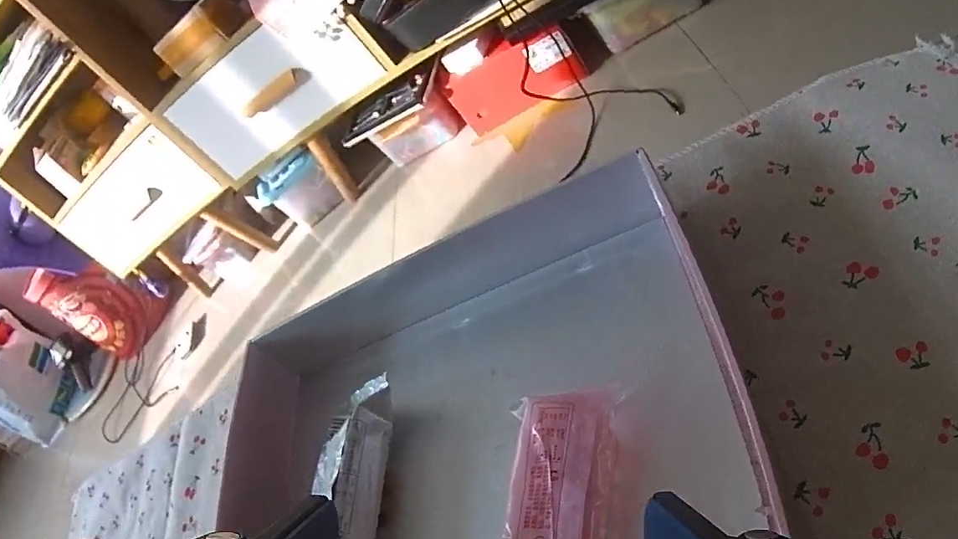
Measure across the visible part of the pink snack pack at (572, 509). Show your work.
Physical span: about 3.8 cm
Edges: (507, 509), (610, 510)
Span in pixels = sqrt((610 - 507)^2 + (510 - 509)^2) = 103 px
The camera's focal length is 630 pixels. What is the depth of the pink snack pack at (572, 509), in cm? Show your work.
Distance from the camera = focal length * physical span / span in pixels = 630 * 3.8 / 103 = 23.2 cm
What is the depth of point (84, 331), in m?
1.355
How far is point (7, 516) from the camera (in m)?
1.565
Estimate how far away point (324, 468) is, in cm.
28.6
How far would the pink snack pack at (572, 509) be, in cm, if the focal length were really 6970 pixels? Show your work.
Distance from the camera = focal length * physical span / span in pixels = 6970 * 3.8 / 103 = 257.1 cm
